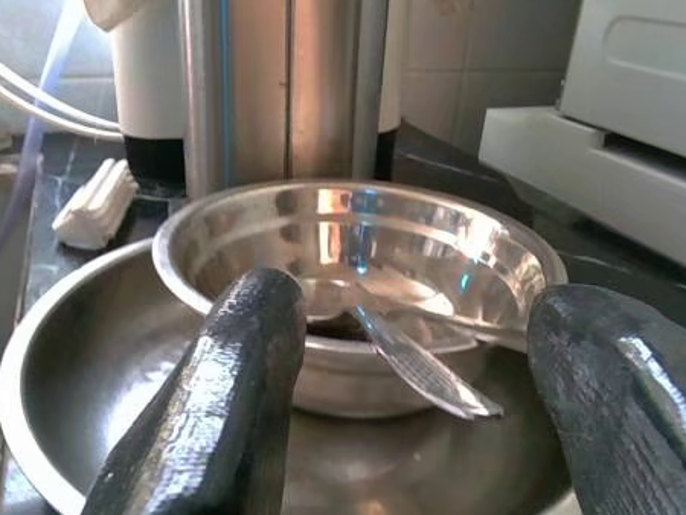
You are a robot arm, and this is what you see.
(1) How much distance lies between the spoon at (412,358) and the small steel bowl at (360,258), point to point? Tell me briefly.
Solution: Roughly 0.106m.
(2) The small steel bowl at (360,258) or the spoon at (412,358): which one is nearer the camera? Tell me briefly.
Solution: The spoon, it seems.
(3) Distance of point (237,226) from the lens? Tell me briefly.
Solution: It's roughly 0.256m from the lens.
